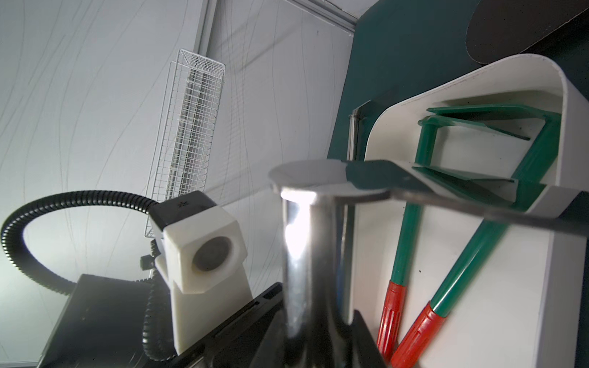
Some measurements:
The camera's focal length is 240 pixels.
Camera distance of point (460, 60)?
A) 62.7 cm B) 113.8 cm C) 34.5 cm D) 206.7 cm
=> C
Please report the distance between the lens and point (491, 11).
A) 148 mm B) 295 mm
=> B
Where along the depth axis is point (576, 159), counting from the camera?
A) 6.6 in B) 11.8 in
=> A
